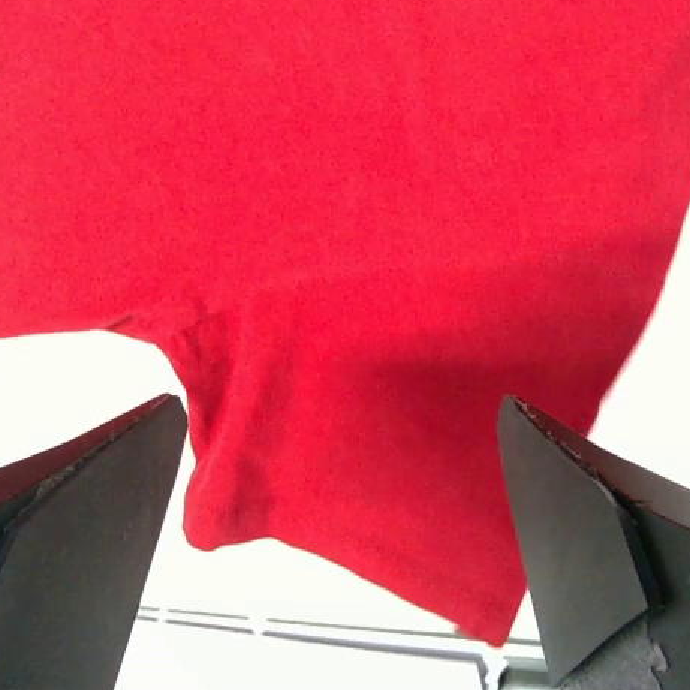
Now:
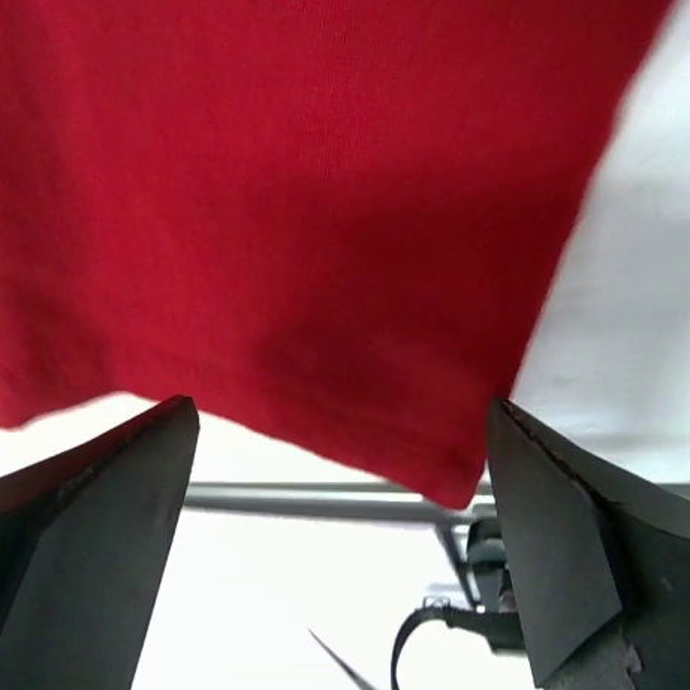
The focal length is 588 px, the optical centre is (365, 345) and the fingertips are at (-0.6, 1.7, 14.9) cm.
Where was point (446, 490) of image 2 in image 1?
[489, 629]
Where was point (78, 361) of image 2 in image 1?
[255, 512]
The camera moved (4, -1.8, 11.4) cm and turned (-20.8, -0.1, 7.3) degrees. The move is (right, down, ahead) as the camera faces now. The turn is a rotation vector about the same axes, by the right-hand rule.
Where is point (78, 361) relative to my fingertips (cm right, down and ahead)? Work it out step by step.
Same point in image 1: (255, 512)
Lens distortion: small
Corrected for the turn = (255, 512) rotated by (20.8, 0.1, -7.3) degrees = (268, 307)
Shift in x = 268 − 78 = 190 px
Pixels from centre = 268 − 365 = -97 px
Depth = (focal length × move right − pixels from centre × move ahead) / shift = (588 × 4 − (-97) × 11.4) / 190 = (2352 − (-1105.8)) / 190 = 3457.8 / 190 = 18.2 cm
Right of the camera = (x − centre x) × depth / focal length = (78 − 365) × 18.2 / 588 = -8.9 cm
Down from the camera = (y − centre y) × depth / focal length = (361 − 345) × 18.2 / 588 = 0.5 cm
From the fingertips = (right, down, depth) − fingertips = (-8.9, 0.5, 18.2) − (-0.6, 1.7, 14.9) = (-8.3, -1.2, 3.3) cm
Would the fingertips close on that exact spot? no
